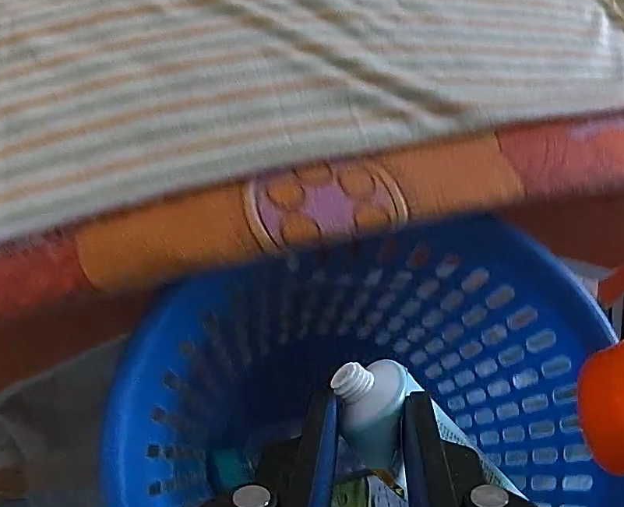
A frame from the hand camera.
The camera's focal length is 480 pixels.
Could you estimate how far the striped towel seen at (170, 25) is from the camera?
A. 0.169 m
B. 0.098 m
A

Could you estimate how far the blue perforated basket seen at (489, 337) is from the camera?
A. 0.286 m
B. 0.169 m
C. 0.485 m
A

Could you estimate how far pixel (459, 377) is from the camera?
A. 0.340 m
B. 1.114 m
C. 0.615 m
A

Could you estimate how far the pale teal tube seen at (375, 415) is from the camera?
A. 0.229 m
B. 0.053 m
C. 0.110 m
C

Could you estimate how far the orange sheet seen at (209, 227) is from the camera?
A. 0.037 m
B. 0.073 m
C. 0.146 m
C

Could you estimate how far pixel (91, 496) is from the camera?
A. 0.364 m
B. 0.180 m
A

